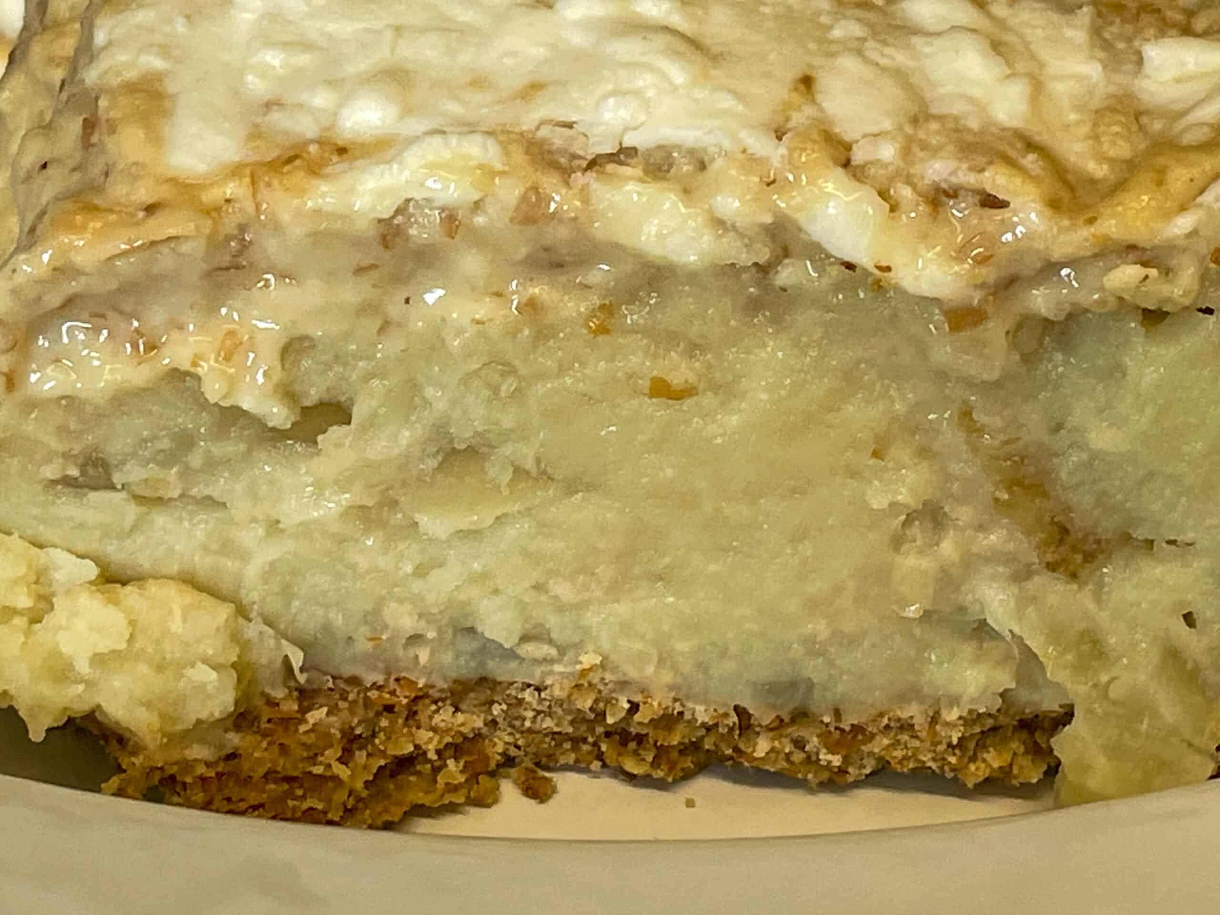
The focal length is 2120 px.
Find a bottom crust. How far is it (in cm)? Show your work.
Position in the image: (541, 730)
Endpoints: (116, 752), (1068, 715)
Size in the image = √((1068 − 116)² + (752 − 715)²) = 953 px
Actual size ≈ 7.5 cm
Depth = focal length × actual size / size in the image = 2120 × 7.5 / 953 = 16.7 cm
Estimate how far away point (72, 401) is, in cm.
15.1
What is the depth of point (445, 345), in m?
0.151
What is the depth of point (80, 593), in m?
0.154
